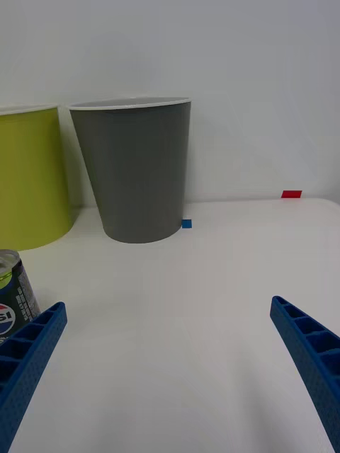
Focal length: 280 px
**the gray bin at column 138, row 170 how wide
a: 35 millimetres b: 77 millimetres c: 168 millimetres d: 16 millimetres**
c

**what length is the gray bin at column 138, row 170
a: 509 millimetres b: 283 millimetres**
b

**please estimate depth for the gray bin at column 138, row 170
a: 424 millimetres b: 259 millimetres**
a

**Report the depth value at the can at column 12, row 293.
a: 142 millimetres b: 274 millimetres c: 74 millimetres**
b

